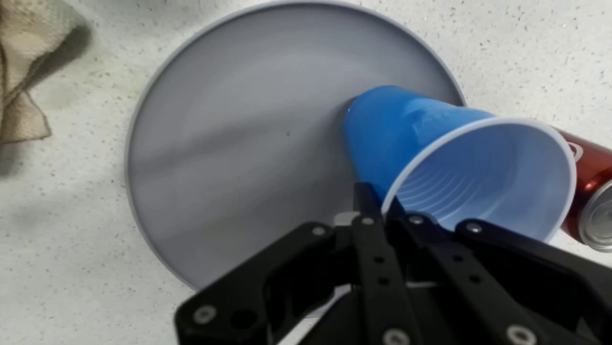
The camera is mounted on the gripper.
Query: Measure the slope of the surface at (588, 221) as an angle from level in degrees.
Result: 5
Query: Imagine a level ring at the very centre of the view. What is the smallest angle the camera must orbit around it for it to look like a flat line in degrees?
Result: 65
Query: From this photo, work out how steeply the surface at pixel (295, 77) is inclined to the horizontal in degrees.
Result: 1
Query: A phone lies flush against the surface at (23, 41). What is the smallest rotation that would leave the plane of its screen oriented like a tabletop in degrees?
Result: 35
